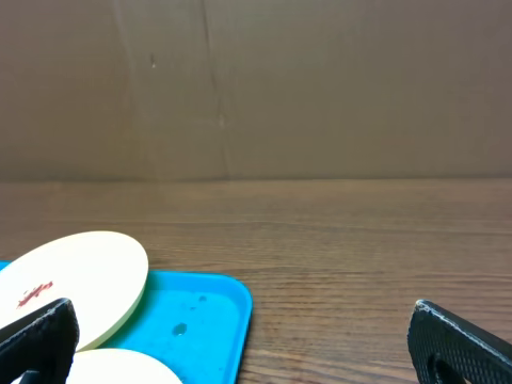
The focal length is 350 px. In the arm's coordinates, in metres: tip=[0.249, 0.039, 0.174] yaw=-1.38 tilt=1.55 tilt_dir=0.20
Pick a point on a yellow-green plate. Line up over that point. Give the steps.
Yellow-green plate: at (52, 288)
Going straight down, the gripper lands: below the image
Gap right in the image: about -0.231 m
Gap up in the image: about 0.227 m
Image right, in the arm's axes = (cos(yaw), sin(yaw)) = (cos(-1.38), sin(-1.38)) = (0.190, -0.982)
Image up, in the arm's axes = (-sin(yaw), cos(yaw)) = (0.982, 0.190)
Move = gap right * image right + gap up * image up = -0.231 * (0.190, -0.982) + 0.227 * (0.982, 0.190) = (0.179, 0.270) m
New position = tip + move = (0.249, 0.039) + (0.179, 0.270) = (0.428, 0.309) m
Length of the move = sqrt(0.179^2 + 0.270^2) = 0.324 m
Already lined up (within 0.02 m)? 0.324 >= 0.02, so no
